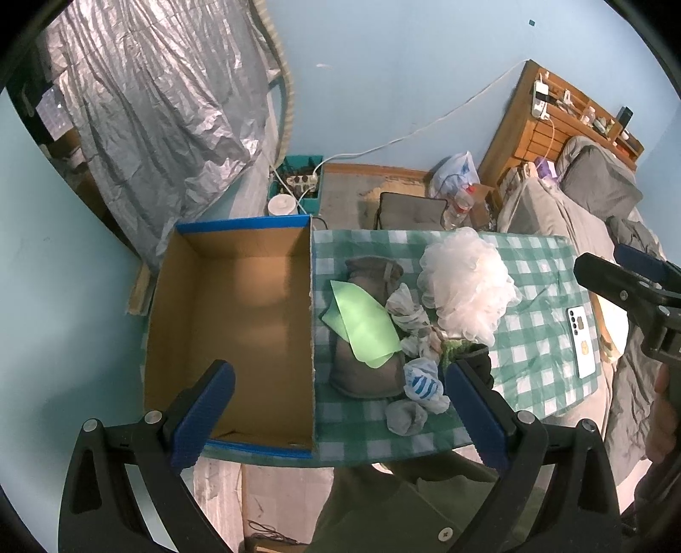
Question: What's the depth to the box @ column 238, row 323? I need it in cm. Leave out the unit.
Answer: 39

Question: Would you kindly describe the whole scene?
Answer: A room with light blue walls is seen from above, with a covered table in the middle holding an open box, a pile of soft items and bags, and a phone. A bed with a wooden headboard and grey bedding is on the right, and a shiny silver sheet hangs at the upper left. Dark gripper arms reach in from the bottom and the right, and part of a person's clothing shows at the bottom.

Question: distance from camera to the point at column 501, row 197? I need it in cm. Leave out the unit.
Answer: 111

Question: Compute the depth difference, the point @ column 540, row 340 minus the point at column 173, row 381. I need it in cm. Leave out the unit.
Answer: 7

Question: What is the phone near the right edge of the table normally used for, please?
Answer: It is normally used for making calls, sending messages and going online.

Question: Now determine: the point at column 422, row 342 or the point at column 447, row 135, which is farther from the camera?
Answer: point at column 447, row 135

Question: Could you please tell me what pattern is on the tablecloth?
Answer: Green and white checks

